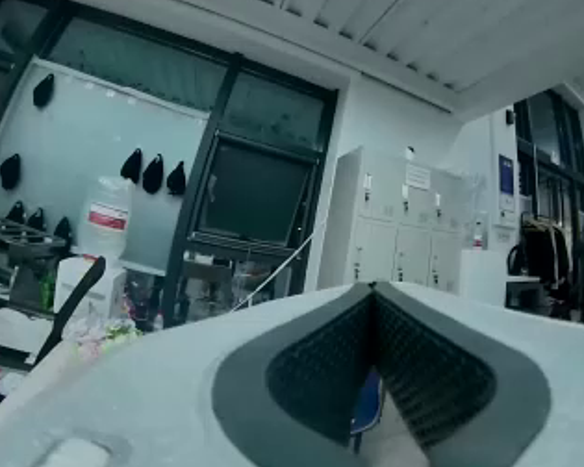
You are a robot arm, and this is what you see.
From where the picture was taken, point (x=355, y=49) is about 2.0 m away.
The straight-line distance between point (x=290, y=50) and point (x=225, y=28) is 0.5 m.
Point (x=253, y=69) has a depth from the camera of 2.2 m.
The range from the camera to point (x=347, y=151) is 2.1 m.
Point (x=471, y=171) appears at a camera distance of 2.4 m.
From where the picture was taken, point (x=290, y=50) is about 1.9 m away.
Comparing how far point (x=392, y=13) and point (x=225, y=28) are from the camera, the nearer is point (x=392, y=13).
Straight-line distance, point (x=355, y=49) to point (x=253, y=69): 0.9 m.
